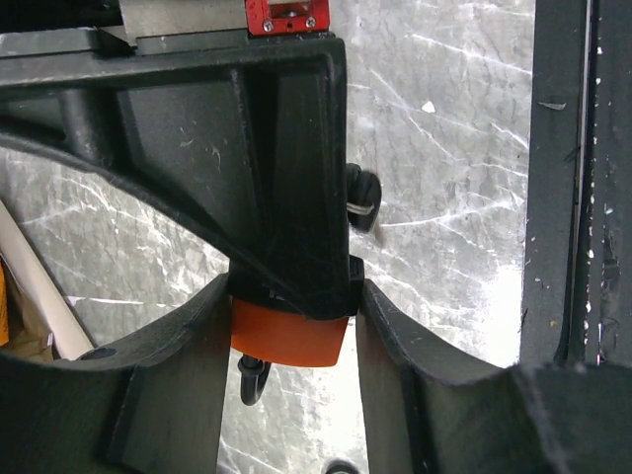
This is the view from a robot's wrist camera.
the point at column 220, row 315 camera range: 11.3 cm
sensor-to-point at column 276, row 164 distance: 10.0 cm
camera depth of the point at column 278, row 386: 33.8 cm
estimated depth of the point at column 576, row 265: 28.0 cm
more distant: the point at column 578, row 284 or the point at column 99, row 17: the point at column 578, row 284
the point at column 29, row 52 distance to camera: 7.9 cm
Euclidean the point at column 278, row 386–the point at column 276, row 164: 28.1 cm
the point at column 576, row 265 to the point at column 578, row 284 dist: 1.4 cm
